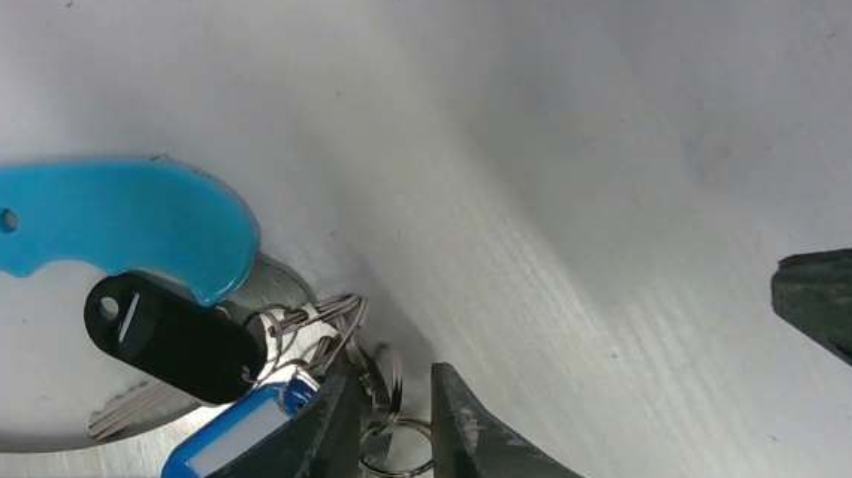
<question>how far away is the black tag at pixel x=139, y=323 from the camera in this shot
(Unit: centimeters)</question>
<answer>15 cm</answer>
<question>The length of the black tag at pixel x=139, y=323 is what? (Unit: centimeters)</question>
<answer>5 cm</answer>
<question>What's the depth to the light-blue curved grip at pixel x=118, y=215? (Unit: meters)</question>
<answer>0.14 m</answer>
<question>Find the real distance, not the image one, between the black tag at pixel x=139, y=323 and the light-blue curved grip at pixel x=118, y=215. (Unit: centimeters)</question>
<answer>3 cm</answer>
